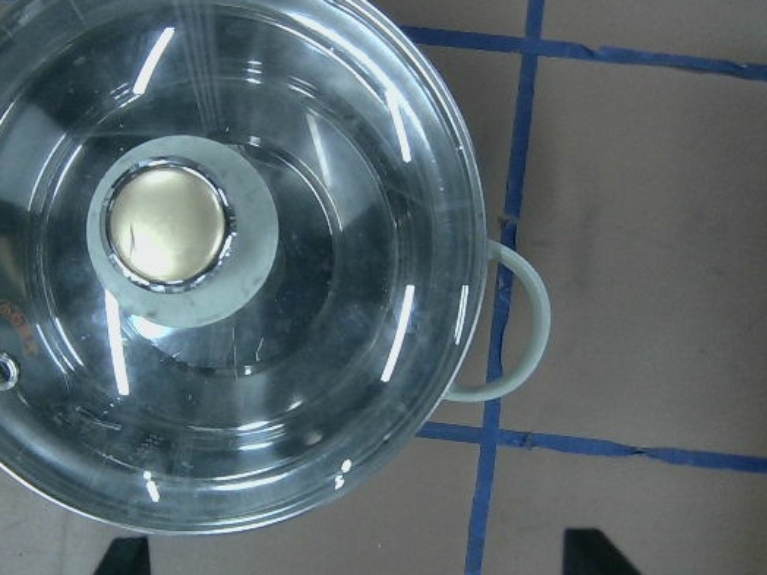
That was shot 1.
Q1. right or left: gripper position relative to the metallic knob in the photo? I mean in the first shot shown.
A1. right

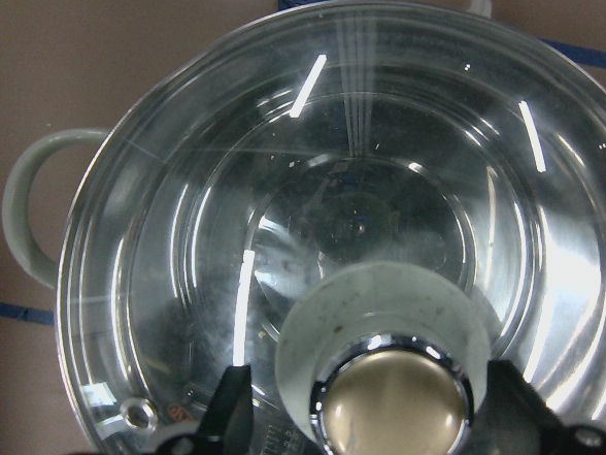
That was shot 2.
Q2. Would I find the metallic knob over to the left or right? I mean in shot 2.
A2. right

